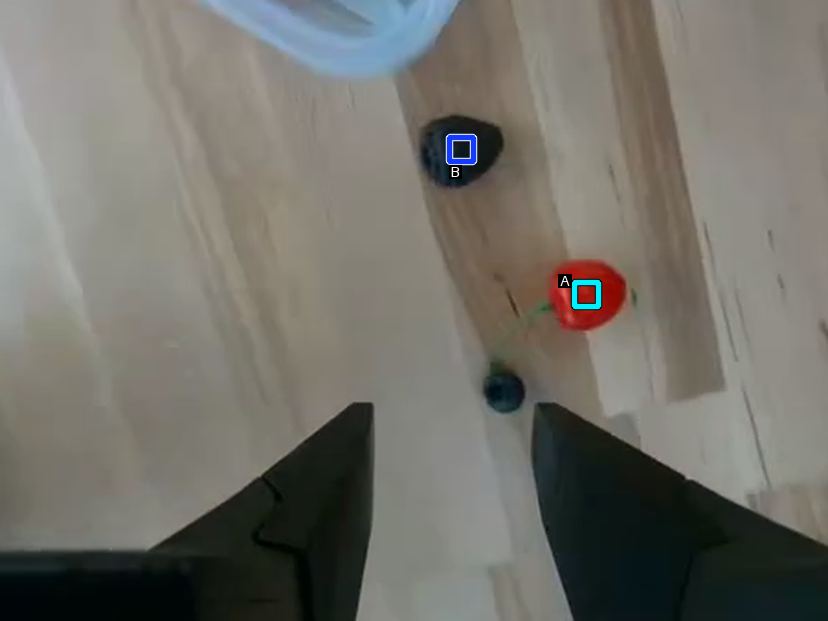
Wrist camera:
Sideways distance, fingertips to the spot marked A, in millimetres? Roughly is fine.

46 millimeters to the right.

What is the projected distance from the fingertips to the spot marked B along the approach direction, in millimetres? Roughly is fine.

99 millimeters forward.

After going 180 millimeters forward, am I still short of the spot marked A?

nope

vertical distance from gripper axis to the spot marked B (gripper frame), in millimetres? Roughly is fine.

Target offset 45 millimeters up.

